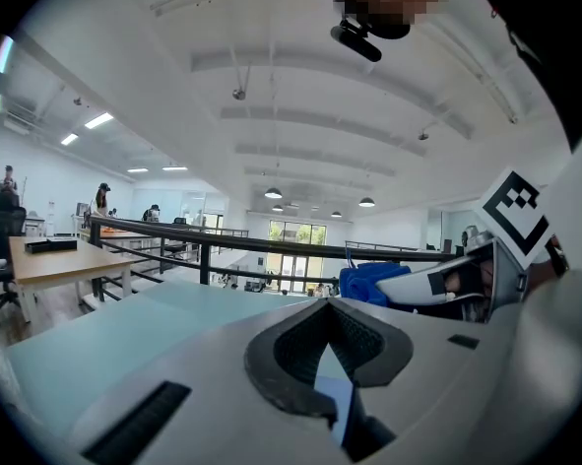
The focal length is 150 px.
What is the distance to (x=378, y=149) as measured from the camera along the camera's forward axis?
3.421m

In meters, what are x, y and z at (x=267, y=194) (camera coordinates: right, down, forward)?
(-0.698, -1.117, 4.226)

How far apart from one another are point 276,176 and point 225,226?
2.667 meters

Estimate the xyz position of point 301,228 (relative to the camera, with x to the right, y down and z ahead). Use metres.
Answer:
(0.487, -0.201, 6.625)

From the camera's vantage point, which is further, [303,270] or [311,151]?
[303,270]

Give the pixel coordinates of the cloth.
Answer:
[370,279]

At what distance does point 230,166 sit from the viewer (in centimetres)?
442.8

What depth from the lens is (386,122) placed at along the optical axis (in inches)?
97.55

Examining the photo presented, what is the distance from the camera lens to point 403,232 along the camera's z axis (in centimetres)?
418.2

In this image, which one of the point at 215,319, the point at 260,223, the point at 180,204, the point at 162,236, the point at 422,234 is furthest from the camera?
the point at 260,223

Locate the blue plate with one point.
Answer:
(337, 394)

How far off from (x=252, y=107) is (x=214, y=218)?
13.178ft

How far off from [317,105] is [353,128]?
40.42 inches

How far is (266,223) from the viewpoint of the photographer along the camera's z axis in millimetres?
6492

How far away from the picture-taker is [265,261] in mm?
6848

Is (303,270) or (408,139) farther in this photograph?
(303,270)

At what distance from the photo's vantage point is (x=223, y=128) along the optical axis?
3.204 m

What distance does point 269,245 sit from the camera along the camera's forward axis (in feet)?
3.091

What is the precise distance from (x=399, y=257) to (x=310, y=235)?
5.674 meters
